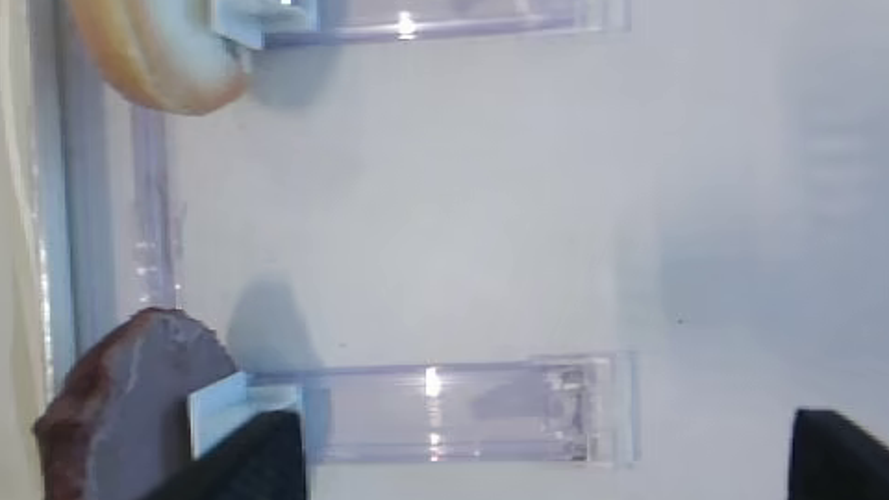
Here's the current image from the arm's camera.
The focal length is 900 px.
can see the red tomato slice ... False.
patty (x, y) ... (126, 415)
